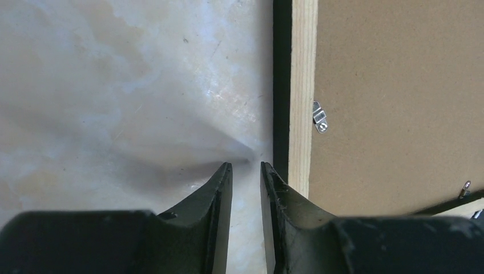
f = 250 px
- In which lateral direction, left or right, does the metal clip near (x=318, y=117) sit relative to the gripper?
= right
